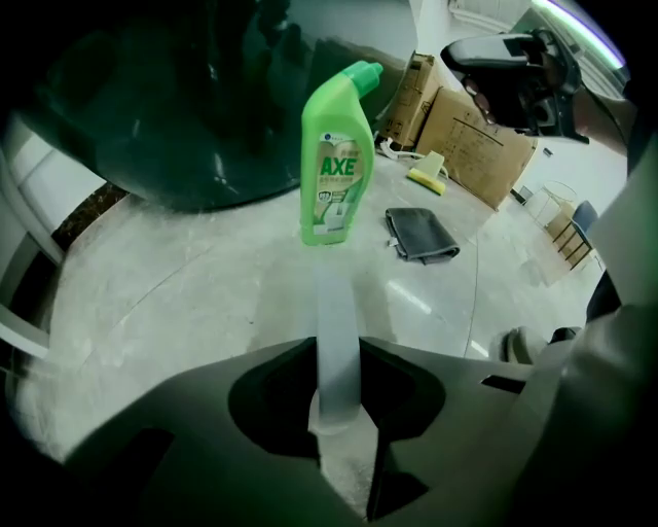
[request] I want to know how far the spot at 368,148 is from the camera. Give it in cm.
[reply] Approximately 13.4 centimetres.
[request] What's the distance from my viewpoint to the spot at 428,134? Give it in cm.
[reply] That's 60.6 centimetres.
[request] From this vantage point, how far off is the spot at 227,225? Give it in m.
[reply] Around 0.238 metres.
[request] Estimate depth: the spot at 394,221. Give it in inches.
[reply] Looks like 10.8 inches.
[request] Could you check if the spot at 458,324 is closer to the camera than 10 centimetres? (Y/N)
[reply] N
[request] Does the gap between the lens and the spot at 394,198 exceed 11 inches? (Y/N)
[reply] Y
